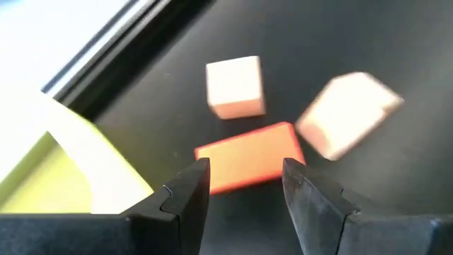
Which side of the orange-red bar, left or right as the camera sees it, would you poke so that it slides farther from the blurred pale block at (347, 113)? Return JSON. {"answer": "right"}
Which side of the pale cube at (235, 86), left or right in the image, would need padding to protect it from a sideways knock against the blurred pale block at (347, 113)? Return JSON. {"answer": "right"}
